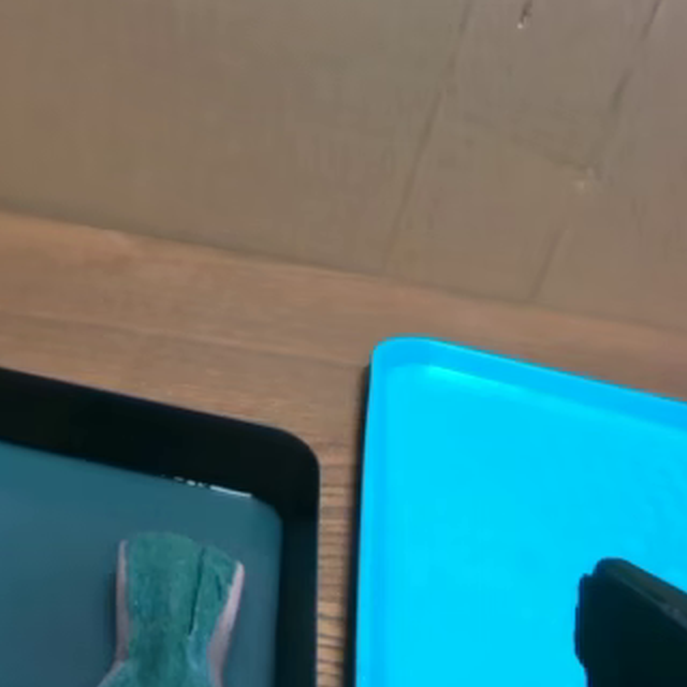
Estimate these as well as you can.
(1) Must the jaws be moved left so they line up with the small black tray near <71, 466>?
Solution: Yes
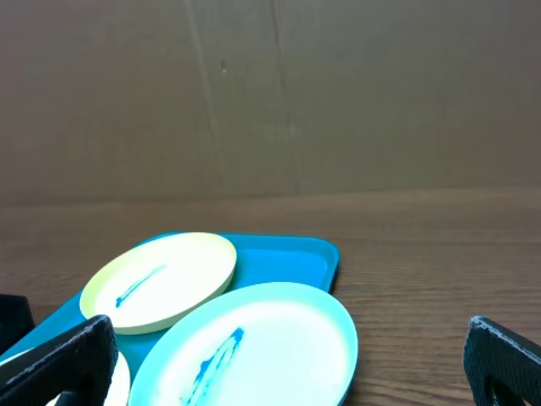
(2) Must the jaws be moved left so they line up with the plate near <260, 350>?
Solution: Yes
